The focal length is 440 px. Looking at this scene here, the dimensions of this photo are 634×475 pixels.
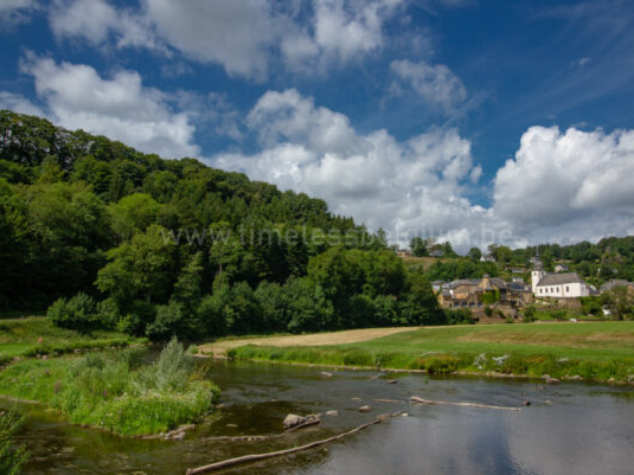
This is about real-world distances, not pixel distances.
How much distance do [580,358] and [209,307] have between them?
45523 millimetres

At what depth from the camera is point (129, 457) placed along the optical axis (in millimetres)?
13574

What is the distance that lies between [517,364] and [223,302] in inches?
1674

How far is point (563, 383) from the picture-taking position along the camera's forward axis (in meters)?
25.5

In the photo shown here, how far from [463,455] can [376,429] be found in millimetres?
3863

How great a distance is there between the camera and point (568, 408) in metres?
19.1

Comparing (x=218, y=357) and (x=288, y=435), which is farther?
(x=218, y=357)

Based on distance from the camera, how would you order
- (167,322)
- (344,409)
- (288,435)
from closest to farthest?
(288,435), (344,409), (167,322)

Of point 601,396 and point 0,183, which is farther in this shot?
point 0,183

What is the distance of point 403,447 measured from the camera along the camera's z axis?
47.1 ft

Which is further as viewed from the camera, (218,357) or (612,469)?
(218,357)

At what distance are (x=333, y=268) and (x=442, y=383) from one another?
1998 inches

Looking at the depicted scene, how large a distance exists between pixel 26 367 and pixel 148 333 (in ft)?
99.7

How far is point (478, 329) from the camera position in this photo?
159ft

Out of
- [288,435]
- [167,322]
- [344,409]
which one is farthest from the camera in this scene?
[167,322]

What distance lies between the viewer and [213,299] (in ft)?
203

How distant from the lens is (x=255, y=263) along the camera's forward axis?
78.2 metres

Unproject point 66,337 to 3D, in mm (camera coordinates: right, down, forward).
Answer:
(-25621, 10265, 47114)

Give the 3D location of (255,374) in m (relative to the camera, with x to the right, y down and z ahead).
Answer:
(-4.27, 9.66, 31.35)

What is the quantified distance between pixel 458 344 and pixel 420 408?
21438 millimetres

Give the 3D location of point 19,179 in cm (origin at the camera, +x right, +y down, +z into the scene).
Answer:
(-5257, -1026, 8174)

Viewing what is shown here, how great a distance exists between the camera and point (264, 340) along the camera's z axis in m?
56.3

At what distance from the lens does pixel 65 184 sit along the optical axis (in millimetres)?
76208
